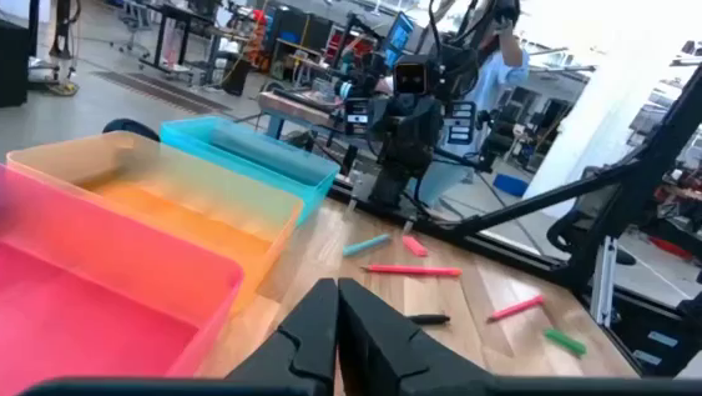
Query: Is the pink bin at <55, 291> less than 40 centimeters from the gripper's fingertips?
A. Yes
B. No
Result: A
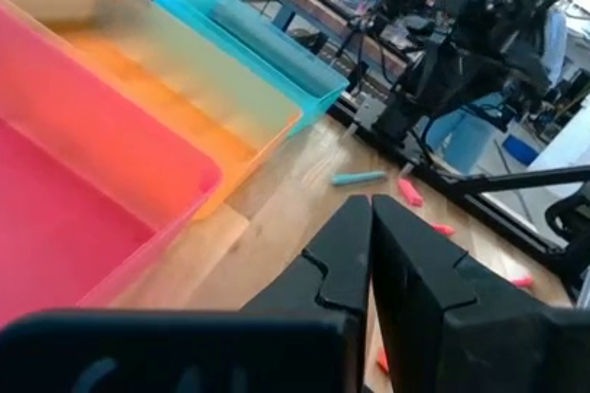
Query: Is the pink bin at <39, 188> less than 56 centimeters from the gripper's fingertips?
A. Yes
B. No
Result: A
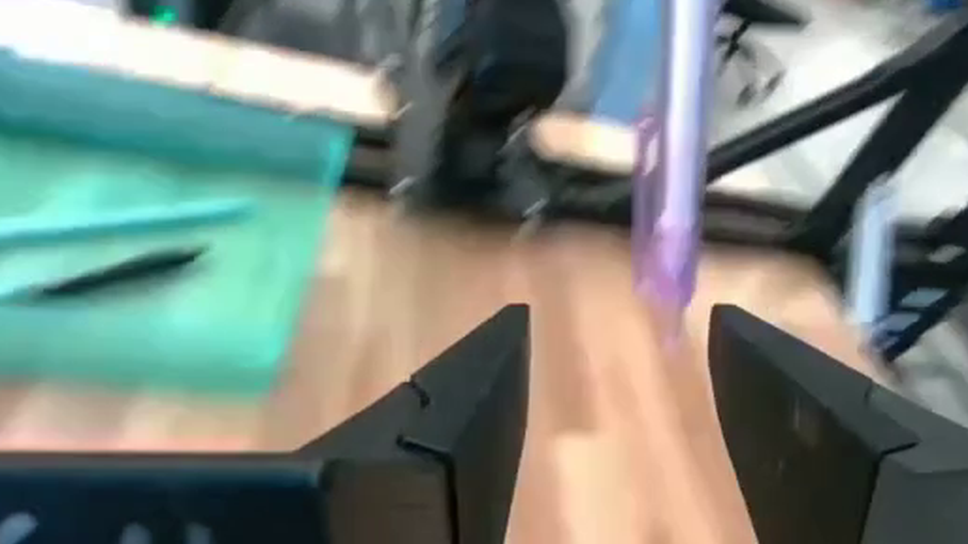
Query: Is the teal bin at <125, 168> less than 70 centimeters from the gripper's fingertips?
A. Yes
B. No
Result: A
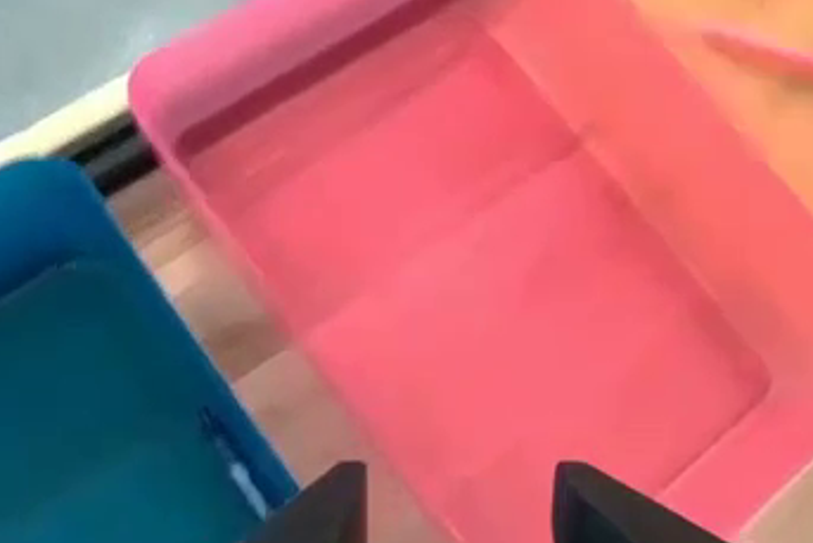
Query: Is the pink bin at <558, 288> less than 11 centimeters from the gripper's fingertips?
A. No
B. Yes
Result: A
